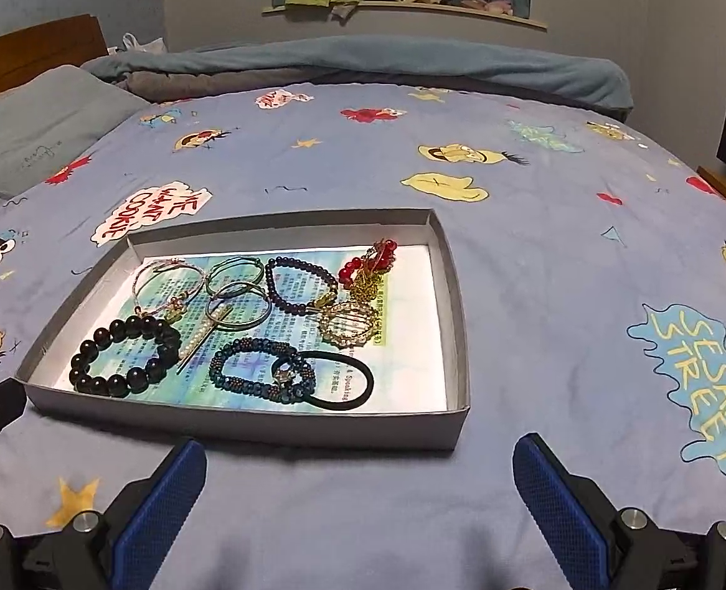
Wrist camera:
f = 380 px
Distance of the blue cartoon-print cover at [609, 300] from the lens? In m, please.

Roughly 0.260 metres.

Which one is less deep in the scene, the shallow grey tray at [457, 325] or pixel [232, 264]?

Closer: the shallow grey tray at [457, 325]

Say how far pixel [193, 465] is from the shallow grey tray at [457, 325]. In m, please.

About 0.151 metres.

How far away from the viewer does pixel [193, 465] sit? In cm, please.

That's 9.6 centimetres.

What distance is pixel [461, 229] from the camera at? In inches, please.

It's roughly 13.4 inches from the lens.

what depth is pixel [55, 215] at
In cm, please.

Around 44.8 centimetres.

